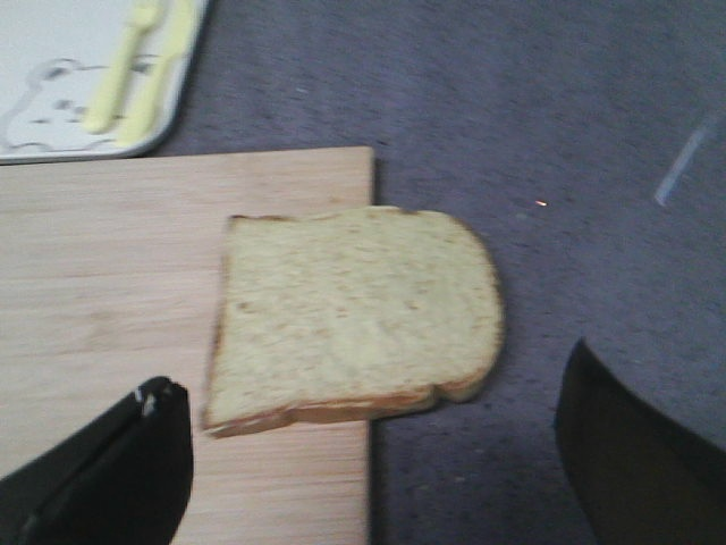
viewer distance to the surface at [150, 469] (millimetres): 98
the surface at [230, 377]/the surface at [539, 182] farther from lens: surface at [539, 182]
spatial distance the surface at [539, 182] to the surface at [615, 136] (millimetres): 65
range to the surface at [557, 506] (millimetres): 258
